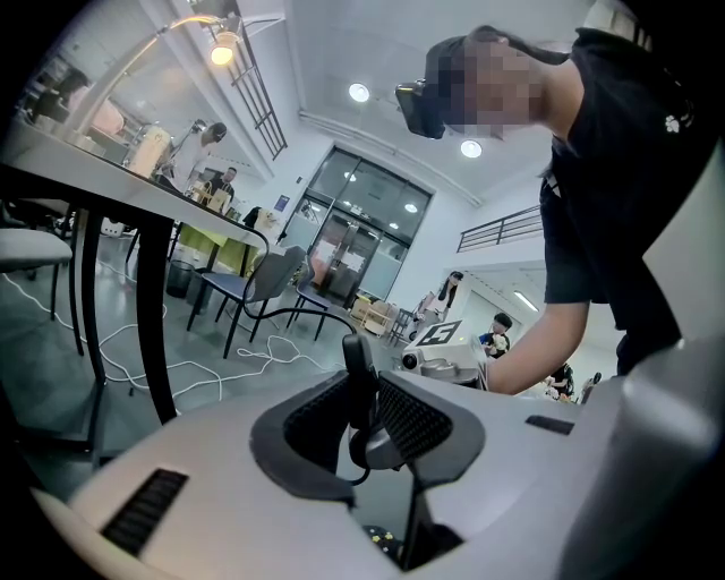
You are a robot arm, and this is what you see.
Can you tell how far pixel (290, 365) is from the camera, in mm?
1180 mm
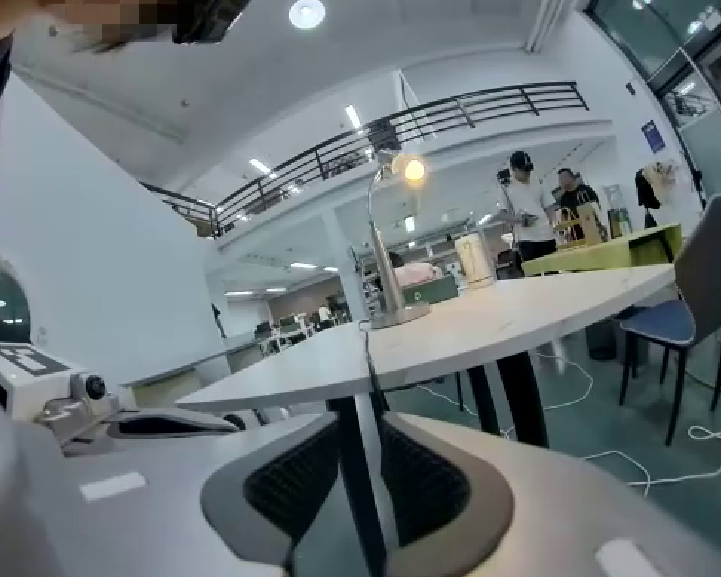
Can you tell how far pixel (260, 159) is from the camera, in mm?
5531 mm
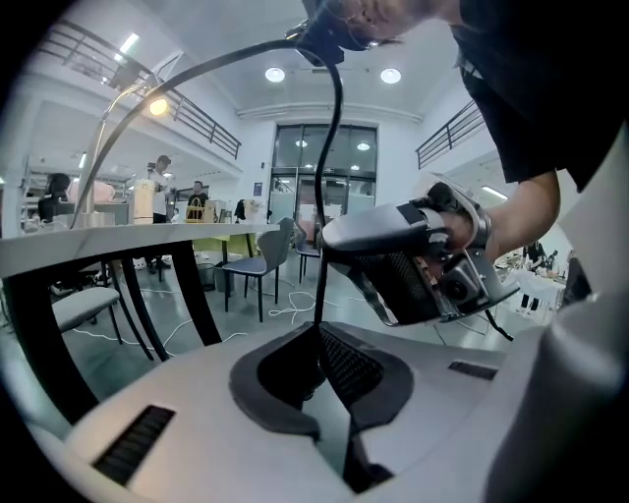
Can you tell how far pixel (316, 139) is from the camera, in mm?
4338 mm
